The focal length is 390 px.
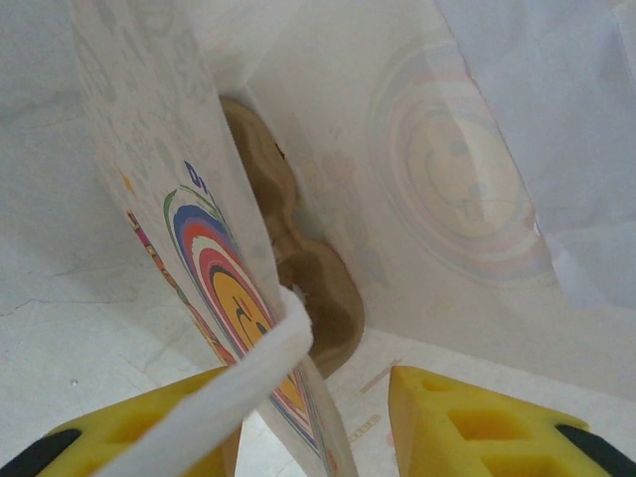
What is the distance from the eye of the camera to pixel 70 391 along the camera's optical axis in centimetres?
25.5

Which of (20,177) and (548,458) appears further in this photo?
(20,177)

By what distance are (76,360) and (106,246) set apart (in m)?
0.08

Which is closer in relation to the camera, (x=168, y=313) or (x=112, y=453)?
(x=112, y=453)

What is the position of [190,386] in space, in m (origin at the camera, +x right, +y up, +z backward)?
(-0.025, -0.030, -0.080)

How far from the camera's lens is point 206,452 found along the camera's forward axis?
6.4 cm

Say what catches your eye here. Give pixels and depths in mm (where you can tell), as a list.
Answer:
- brown cup carrier [298,268]
- white handle strip [248,383]: 64 mm

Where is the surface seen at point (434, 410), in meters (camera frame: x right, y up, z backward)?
(0.021, -0.030, -0.068)

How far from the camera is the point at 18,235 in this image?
9.68 inches

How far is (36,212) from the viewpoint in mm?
251

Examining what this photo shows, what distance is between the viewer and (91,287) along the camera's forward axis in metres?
0.26

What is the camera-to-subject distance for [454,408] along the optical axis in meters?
0.07

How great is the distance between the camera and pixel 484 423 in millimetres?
71

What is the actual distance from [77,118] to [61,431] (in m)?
0.26

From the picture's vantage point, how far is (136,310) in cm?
27.6

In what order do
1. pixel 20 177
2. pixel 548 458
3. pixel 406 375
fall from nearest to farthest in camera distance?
pixel 548 458 → pixel 406 375 → pixel 20 177

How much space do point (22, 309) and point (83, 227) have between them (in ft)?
0.21

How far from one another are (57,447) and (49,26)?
0.30m
